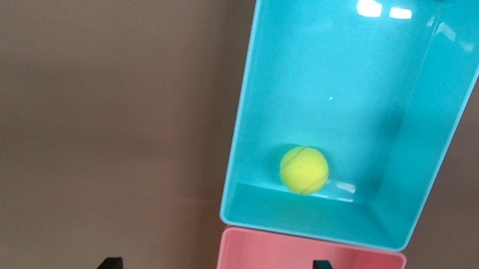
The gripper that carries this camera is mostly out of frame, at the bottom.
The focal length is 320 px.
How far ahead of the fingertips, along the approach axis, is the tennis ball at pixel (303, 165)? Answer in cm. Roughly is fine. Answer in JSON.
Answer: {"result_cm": 26}
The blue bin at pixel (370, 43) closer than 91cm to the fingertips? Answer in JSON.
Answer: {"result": true}
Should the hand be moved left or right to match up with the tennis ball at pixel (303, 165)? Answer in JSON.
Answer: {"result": "right"}
